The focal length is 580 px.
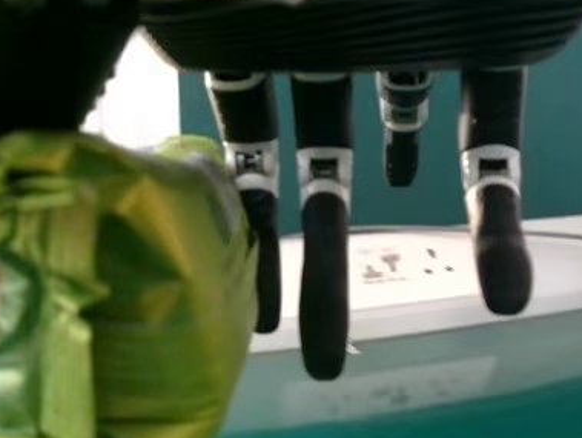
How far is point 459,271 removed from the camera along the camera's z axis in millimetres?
559

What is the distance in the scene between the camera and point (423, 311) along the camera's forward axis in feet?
1.734

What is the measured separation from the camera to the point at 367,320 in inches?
20.62

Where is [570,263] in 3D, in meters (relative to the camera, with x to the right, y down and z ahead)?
(0.296, 0.048, 0.568)

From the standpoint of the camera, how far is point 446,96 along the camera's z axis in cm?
63.3

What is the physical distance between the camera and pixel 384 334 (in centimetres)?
52.3

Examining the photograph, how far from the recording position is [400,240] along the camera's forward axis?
0.593m

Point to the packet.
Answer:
(122, 317)

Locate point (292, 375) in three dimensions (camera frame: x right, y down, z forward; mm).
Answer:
(0, 127, 461)

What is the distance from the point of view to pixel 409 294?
537 mm

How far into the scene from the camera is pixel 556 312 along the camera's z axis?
21.32 inches
